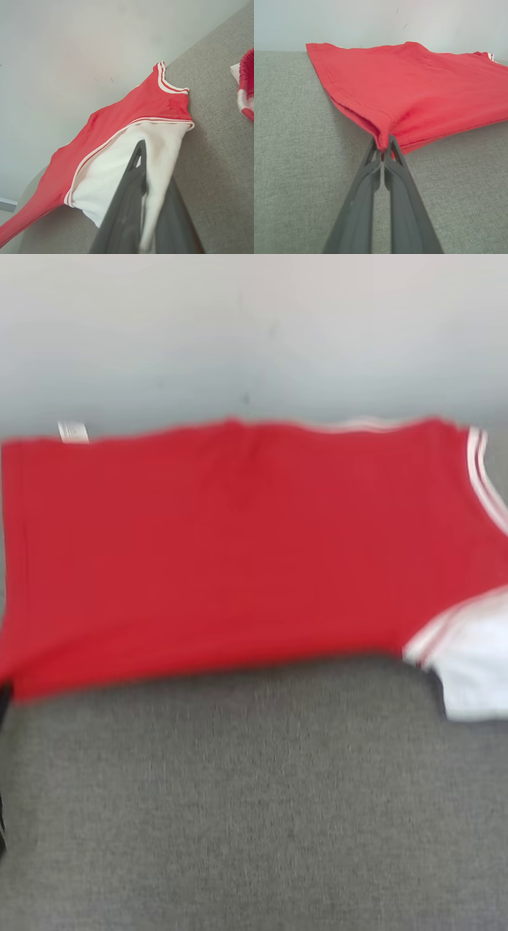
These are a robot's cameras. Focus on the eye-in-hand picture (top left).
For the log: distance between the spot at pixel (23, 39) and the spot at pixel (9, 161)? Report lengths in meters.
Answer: About 0.580 meters
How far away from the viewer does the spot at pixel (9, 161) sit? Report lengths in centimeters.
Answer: About 82.4 centimeters
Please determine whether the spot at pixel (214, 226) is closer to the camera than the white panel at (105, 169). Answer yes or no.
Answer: Yes
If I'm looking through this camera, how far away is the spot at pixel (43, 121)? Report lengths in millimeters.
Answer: About 645 millimeters
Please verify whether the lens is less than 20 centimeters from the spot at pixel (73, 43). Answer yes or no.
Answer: No
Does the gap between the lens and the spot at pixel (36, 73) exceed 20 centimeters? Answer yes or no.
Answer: Yes
